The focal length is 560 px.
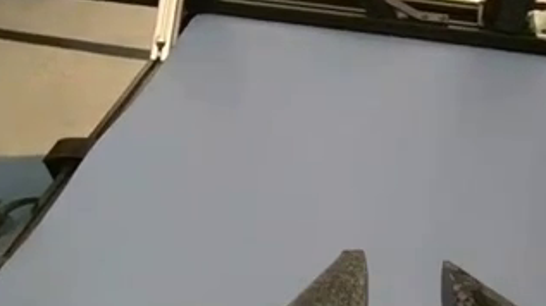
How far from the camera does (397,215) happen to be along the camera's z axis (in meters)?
0.43

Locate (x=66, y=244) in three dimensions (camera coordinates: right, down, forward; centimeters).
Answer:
(-15.2, 6.9, 43.1)

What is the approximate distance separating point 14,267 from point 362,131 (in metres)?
0.30

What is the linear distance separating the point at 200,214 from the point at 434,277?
187mm

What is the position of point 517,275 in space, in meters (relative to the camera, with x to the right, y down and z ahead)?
(0.178, 0.089, 0.383)

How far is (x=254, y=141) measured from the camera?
1.665 feet

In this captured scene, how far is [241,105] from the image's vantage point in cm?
54.7

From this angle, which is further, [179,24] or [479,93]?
[179,24]

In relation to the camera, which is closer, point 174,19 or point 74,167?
point 74,167

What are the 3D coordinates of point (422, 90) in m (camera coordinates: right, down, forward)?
(0.152, -0.063, 0.553)

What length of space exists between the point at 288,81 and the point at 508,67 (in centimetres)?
23.6

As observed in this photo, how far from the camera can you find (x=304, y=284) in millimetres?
392

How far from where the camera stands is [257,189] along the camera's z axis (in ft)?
1.52

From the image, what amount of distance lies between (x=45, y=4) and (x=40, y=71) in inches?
21.94

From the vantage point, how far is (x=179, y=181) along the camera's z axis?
475mm

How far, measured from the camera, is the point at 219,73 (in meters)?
0.59

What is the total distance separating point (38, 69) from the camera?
2.21 meters

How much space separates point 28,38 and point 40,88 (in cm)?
39.0

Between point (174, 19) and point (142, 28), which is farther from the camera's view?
point (142, 28)

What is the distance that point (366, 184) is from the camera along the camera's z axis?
0.46 metres

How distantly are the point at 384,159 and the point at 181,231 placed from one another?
0.596ft

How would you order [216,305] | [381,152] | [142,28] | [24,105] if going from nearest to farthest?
[216,305] < [381,152] < [24,105] < [142,28]

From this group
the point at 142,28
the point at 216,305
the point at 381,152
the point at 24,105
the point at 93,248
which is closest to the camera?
the point at 216,305
